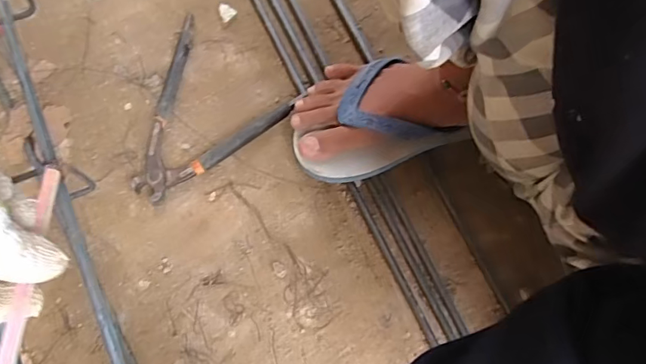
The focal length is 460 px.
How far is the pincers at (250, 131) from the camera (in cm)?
49.4
